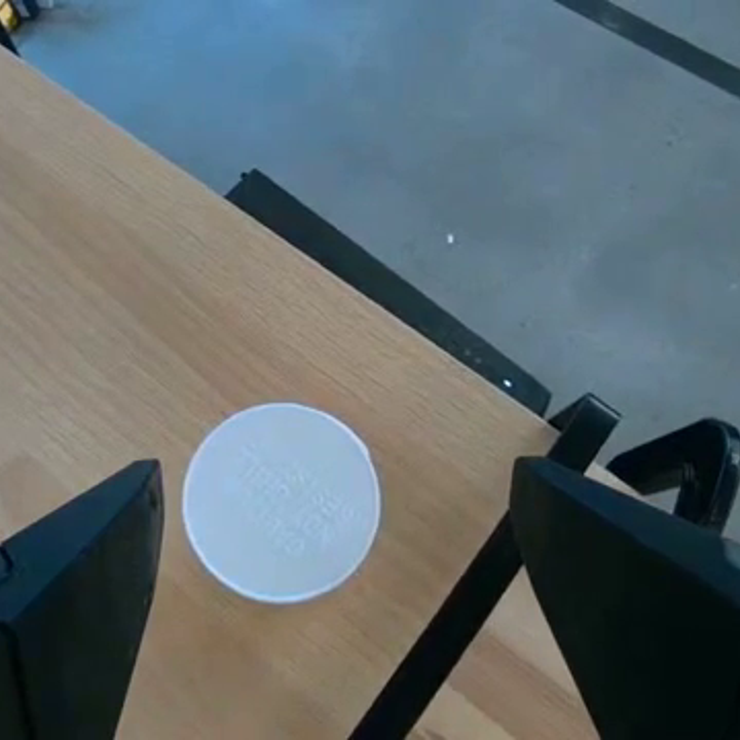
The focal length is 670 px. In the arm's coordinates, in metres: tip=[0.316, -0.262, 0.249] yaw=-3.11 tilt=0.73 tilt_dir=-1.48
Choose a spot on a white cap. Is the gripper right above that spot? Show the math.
White cap: at (280, 504)
Where the gripper would land: (343, 520)
Error right in the picture: about -0.013 m
Error up in the picture: about 0.004 m
Picture right, in the arm's axes = (cos(yaw), sin(yaw)) = (cos(-3.11), sin(-3.11)) = (-1.000, -0.032)
Picture up, in the arm's axes = (-sin(yaw), cos(yaw)) = (0.032, -1.000)
Move = error right * picture right + error up * picture up = -0.013 * (-1.000, -0.032) + 0.004 * (0.032, -1.000) = (0.013, -0.004) m
Target = tip + move = (0.316, -0.262) + (0.013, -0.004) = (0.329, -0.266) m
Distance to move = sqrt(0.013^2 + (-0.004)^2) = 0.014 m
Lined up (within 0.02 m)? 0.014 < 0.02, so yes
